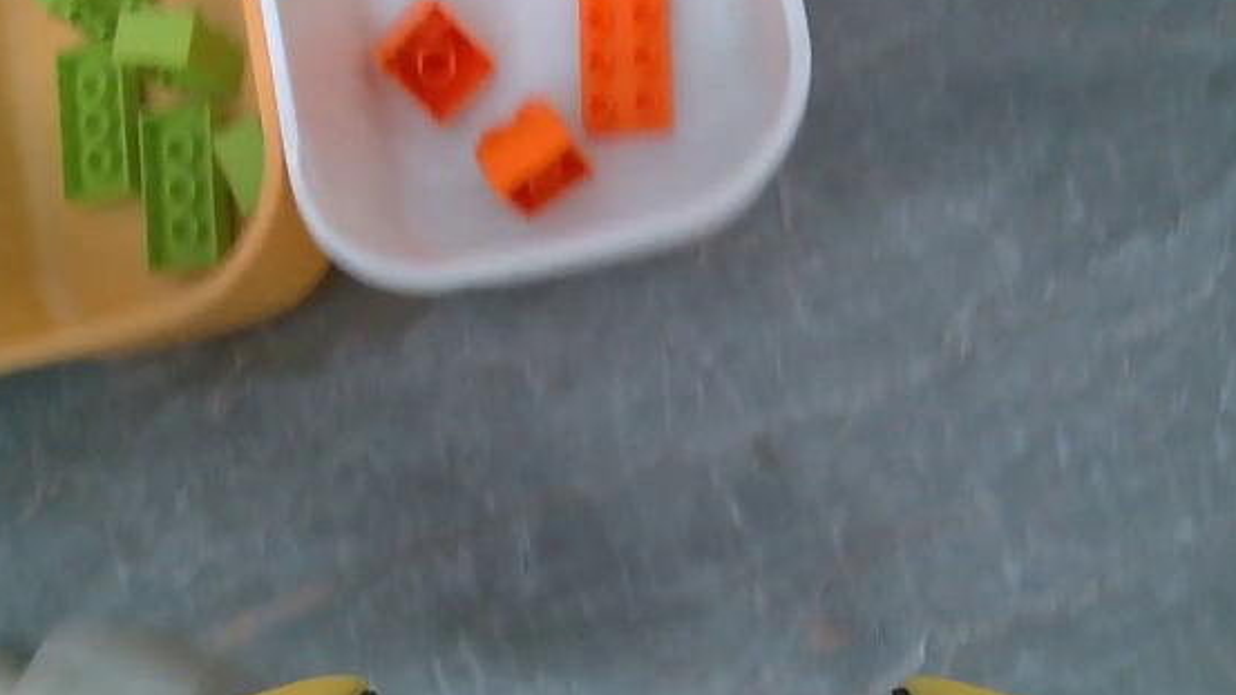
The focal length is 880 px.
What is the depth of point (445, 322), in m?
0.33
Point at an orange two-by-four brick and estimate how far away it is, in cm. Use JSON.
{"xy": [428, 50], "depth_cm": 30.7}
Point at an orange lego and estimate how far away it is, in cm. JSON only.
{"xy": [626, 50], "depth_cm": 30.7}
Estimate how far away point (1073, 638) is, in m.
0.28
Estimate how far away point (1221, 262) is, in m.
0.28
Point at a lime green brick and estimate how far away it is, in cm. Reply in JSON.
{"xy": [184, 195], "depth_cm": 33.9}
